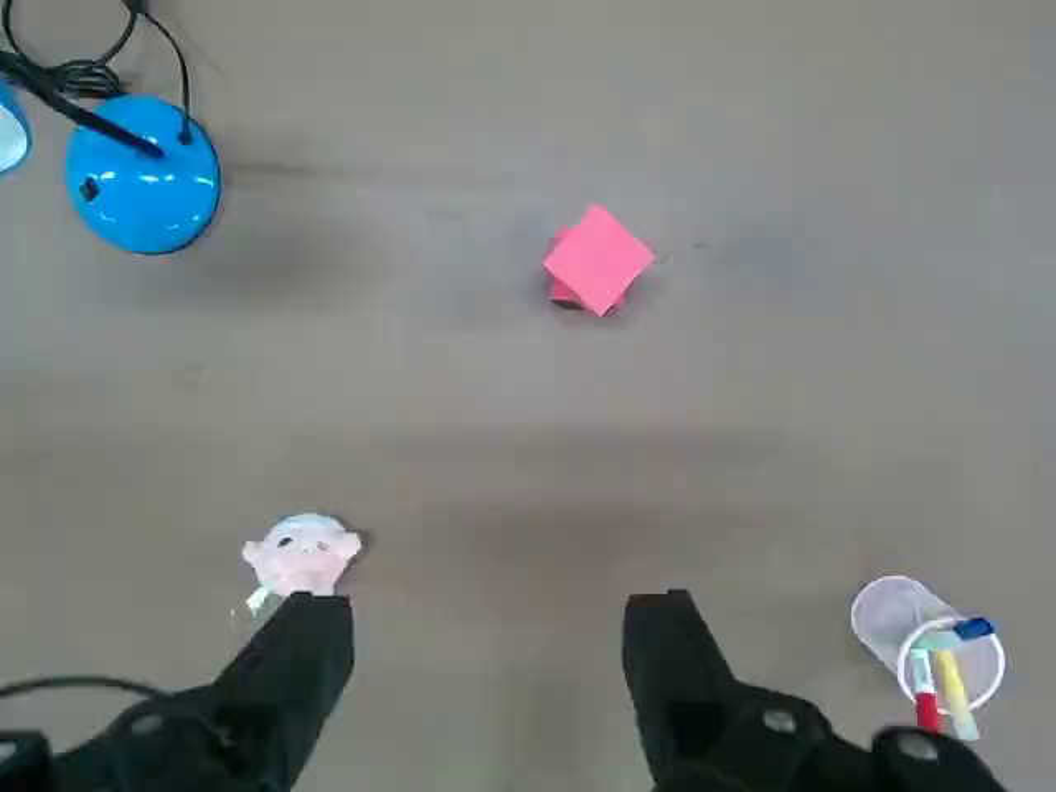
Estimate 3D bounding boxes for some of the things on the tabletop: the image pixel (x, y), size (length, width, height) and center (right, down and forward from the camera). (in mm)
1. pink plush toy: [306, 551]; [107, 74, 60]; [-214, 150, 613] mm

